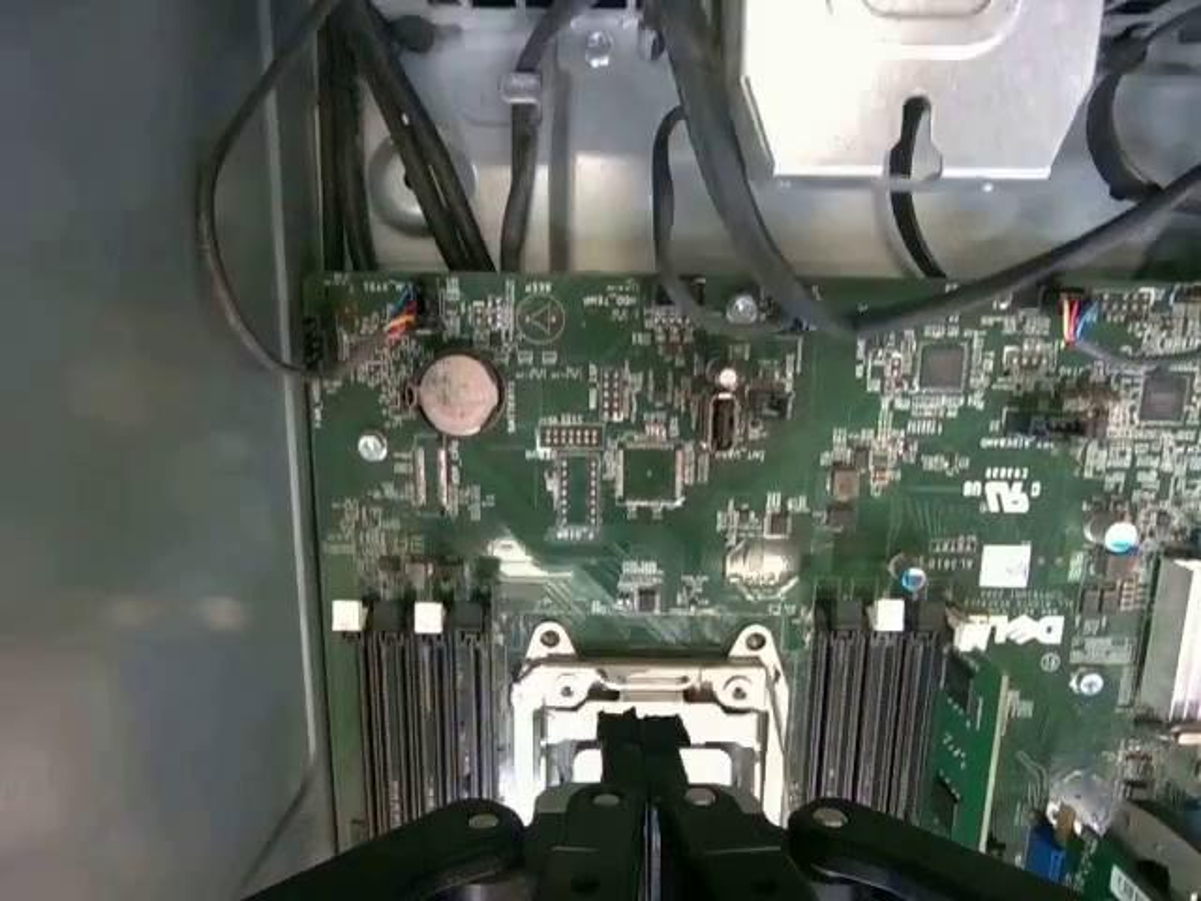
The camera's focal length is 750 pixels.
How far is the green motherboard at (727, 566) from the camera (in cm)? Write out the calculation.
Actual span ≈ 23.0 cm
Edges: (319, 559), (1157, 574)
Span in the image = √((1157 - 319)² + (574 - 559)²) = 838 px
Depth = focal length × actual span / span in the image = 750 × 23.0 / 838 = 20.6 cm
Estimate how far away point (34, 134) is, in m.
0.104
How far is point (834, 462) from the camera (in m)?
0.196
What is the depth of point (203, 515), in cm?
15.0
